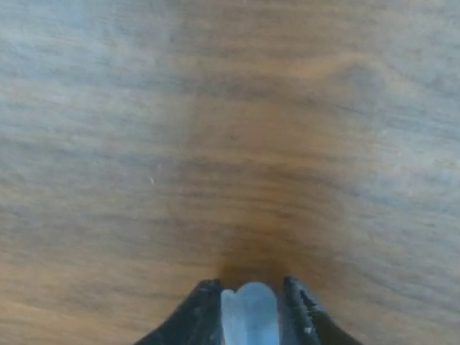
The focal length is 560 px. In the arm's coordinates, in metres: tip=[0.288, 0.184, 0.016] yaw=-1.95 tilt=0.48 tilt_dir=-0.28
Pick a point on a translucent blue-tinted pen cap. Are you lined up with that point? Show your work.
Translucent blue-tinted pen cap: pixel (251, 307)
Spot straight below the gripper: (249, 290)
Gap right in the image ≈ 0.000 m
Gap up in the image ≈ -0.003 m
Image right, in the arm's axes = (cos(yaw), sin(yaw)) = (cos(-1.95), sin(-1.95)) = (-0.370, -0.929)
Image up, in the arm's axes = (-sin(yaw), cos(yaw)) = (0.929, -0.370)
Move = gap right × image right + gap up × image up = 0.000 × (-0.370, -0.929) + (-0.003) × (0.929, -0.370) = (-0.003, 0.001) m
Target = tip + move = (0.288, 0.184) + (-0.003, 0.001) = (0.285, 0.185) m
Distance to move = √((-0.003)² + 0.001²) = 0.003 m
Lined up (within 0.02 m)? 0.003 < 0.02, so yes
